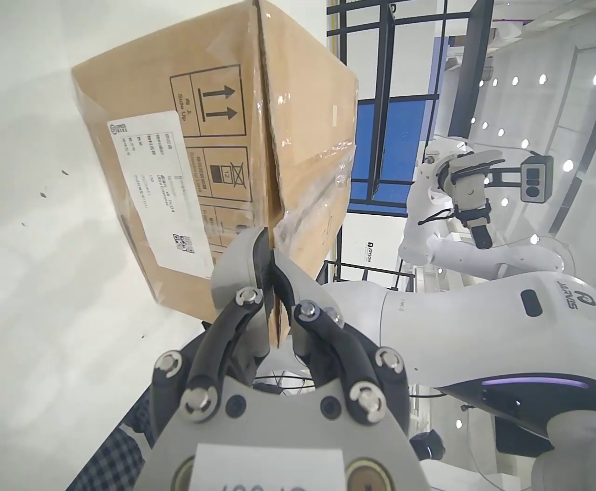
[request] Seen from the camera, which is farther off, the point at 241,19 or the box located at 163,93?
[reply] The box located at 163,93
[request] So how far is the point at 106,66 from the box located at 163,93?
[reply] About 5.2cm
[request] depth from camera for the point at 106,66
[reply] About 13.4cm
